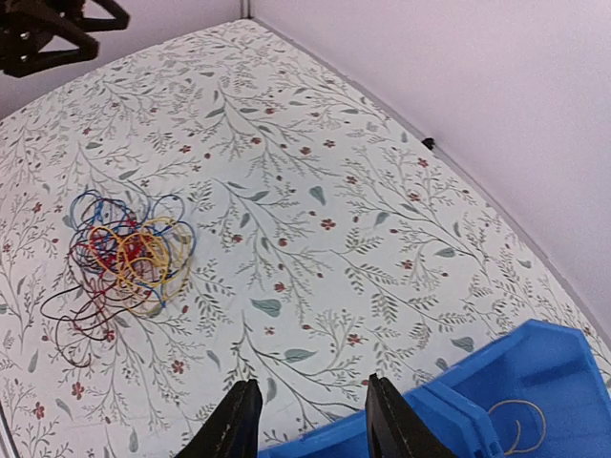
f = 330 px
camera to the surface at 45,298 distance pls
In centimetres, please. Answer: approximately 30.2 centimeters
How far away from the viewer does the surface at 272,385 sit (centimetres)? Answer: approximately 29.0 centimeters
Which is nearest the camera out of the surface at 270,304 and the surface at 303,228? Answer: the surface at 270,304
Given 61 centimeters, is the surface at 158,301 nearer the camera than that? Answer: yes
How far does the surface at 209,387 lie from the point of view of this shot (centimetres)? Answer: approximately 28.1 centimeters
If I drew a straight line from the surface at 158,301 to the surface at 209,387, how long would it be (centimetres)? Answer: approximately 10.8 centimeters
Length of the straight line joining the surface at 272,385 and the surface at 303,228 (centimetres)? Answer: approximately 18.3 centimeters
